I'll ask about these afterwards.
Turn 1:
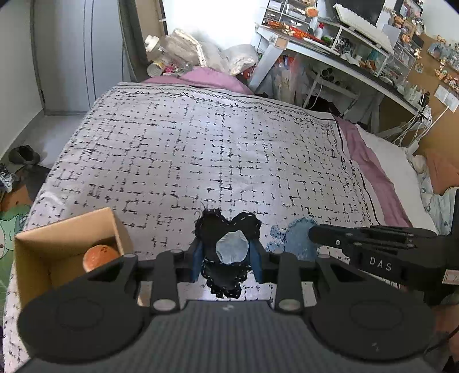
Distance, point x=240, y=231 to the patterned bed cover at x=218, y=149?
Approximately 34.3 centimetres.

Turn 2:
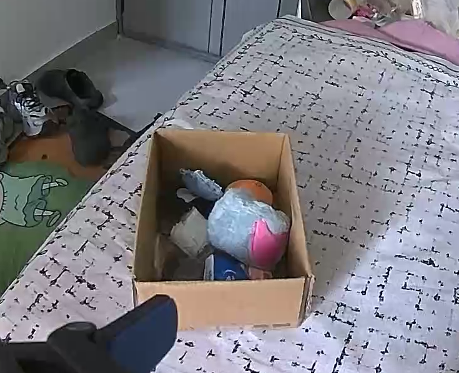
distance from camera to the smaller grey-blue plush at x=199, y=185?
Approximately 52.8 centimetres.

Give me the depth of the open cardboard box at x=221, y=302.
Approximately 40.8 centimetres.

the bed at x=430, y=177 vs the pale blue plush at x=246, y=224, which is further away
The bed.

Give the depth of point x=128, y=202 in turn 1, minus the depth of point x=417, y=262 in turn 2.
-16.5 centimetres.

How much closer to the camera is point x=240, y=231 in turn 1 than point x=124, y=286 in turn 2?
33.3 centimetres.

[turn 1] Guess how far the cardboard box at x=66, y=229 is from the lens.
Approximately 20.8 centimetres.

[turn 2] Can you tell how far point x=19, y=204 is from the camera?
Approximately 119.1 centimetres.

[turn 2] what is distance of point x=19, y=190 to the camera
Approximately 122.4 centimetres.

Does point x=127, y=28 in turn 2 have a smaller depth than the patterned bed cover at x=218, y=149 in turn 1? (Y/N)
N.

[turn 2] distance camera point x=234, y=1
Approximately 160.3 centimetres.

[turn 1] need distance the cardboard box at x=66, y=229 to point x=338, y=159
Approximately 63.9 centimetres.

